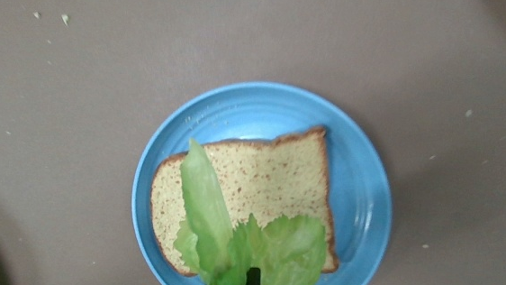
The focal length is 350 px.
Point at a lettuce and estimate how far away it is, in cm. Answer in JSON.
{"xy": [220, 251], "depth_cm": 14.9}
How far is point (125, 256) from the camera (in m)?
0.319
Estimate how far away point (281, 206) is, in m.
0.267
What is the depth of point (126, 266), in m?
0.321
